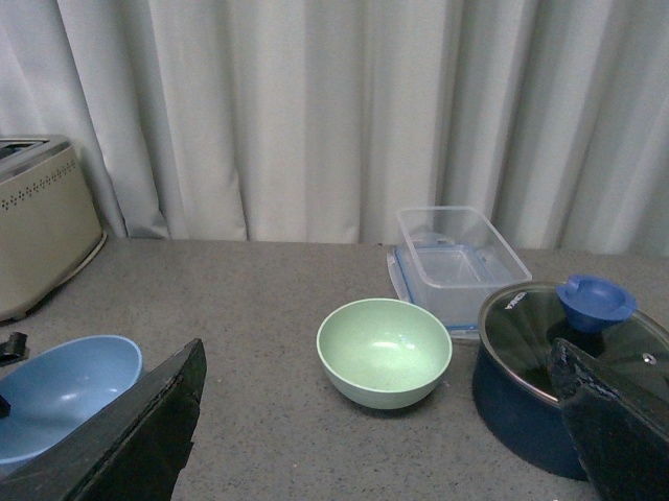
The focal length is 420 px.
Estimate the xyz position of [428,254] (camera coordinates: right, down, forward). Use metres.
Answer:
(0.151, -0.002, 0.676)

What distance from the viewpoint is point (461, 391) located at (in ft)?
1.408

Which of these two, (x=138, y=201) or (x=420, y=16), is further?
(x=138, y=201)

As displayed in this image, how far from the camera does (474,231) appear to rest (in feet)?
2.160

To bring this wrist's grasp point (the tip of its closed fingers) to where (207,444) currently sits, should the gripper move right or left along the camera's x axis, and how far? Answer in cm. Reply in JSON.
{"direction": "left", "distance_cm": 12.5}

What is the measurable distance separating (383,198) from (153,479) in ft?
2.042

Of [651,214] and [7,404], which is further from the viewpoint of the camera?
[651,214]

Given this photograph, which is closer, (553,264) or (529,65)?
(529,65)

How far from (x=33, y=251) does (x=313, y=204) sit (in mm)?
393

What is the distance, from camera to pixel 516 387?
0.336 metres

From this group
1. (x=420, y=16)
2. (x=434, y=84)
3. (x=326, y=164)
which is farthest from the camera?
(x=326, y=164)

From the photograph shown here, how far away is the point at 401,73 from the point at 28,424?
0.573 meters

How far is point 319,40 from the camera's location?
541 mm

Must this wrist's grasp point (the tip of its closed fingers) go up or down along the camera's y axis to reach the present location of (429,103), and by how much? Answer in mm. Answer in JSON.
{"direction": "up", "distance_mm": 237}

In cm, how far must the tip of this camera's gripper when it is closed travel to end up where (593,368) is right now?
4.8

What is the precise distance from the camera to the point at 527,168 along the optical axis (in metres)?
0.650

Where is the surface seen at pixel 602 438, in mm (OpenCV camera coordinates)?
(54, 37, 83)

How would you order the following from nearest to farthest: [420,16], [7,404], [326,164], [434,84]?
[7,404] → [420,16] → [434,84] → [326,164]

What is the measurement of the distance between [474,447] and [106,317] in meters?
0.473

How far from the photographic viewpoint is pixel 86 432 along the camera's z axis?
0.070m

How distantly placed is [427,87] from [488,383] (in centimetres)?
40.2

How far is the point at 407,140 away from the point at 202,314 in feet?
1.253

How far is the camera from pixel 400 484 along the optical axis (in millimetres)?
345

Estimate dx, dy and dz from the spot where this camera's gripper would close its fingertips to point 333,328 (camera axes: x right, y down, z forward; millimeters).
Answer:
(-9, 55, 347)

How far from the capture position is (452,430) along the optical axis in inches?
15.31

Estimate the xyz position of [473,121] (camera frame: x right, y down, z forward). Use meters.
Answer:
(0.205, -0.200, 0.617)

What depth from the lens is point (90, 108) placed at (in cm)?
58.6
